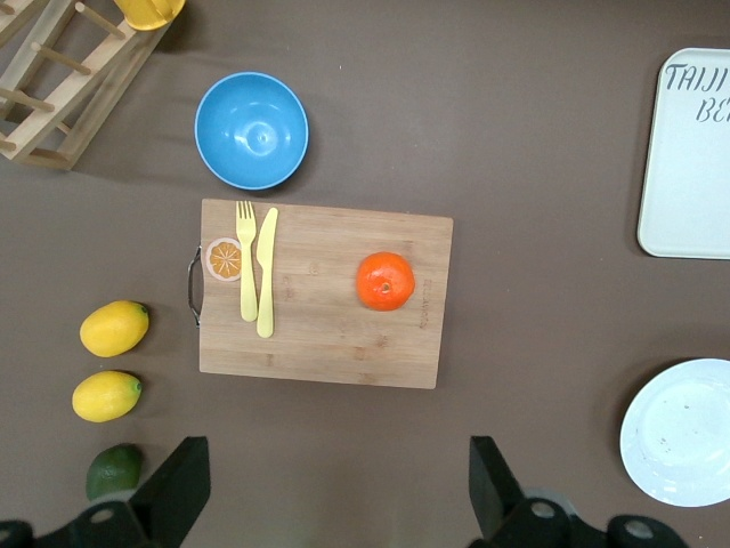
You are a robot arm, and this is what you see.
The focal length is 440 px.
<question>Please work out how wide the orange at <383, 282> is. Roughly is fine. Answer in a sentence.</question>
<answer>The physical width of the orange at <383, 282> comes out to 0.07m.</answer>
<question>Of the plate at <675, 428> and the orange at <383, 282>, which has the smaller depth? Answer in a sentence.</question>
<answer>The nearer to the camera, of the plate at <675, 428> and the orange at <383, 282>, is the orange.</answer>
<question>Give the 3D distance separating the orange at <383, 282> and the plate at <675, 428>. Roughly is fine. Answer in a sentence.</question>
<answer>A straight line from the orange at <383, 282> to the plate at <675, 428> would be 0.49m long.</answer>
